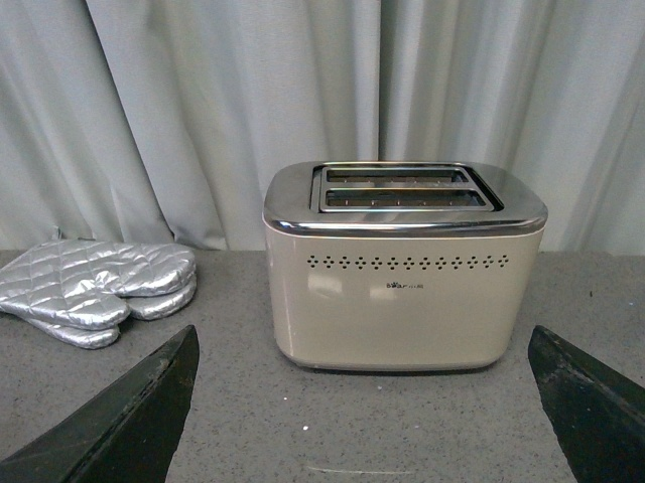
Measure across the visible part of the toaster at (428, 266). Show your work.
Real size: about 23.0 cm
Endpoints: (268, 266), (531, 266)
Size in the image = 531 - 268 = 263 px
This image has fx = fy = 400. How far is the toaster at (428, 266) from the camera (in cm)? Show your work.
Depth = focal length * real size / size in the image = 400 * 23.0 / 263 = 35.0 cm
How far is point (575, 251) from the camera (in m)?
0.63
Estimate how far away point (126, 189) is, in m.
0.57
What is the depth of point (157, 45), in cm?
45.8
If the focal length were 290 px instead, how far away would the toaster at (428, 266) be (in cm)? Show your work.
Depth = focal length * real size / size in the image = 290 * 23.0 / 263 = 25.4 cm
